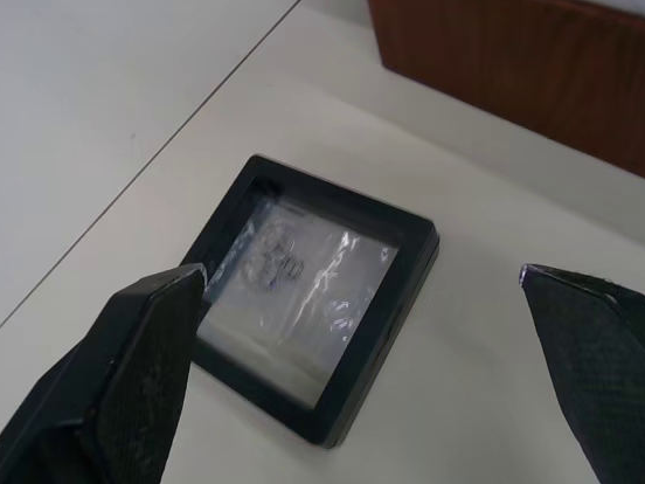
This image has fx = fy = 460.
Looking through the camera, pixel [207, 240] is about 15 cm away.
The distance between the camera and pixel [563, 351] comes out to 8 cm.
The distance between the lens and pixel [361, 212] is 14 cm.
In camera coordinates, pixel [302, 241] has a depth of 15 cm.
Comparing how far pixel [612, 477] and pixel [337, 268] are from the camera, the nearer is pixel [612, 477].
Looking through the camera, pixel [607, 246] is about 14 cm away.
From pixel [563, 351] to pixel [607, 246] it is 7 cm.
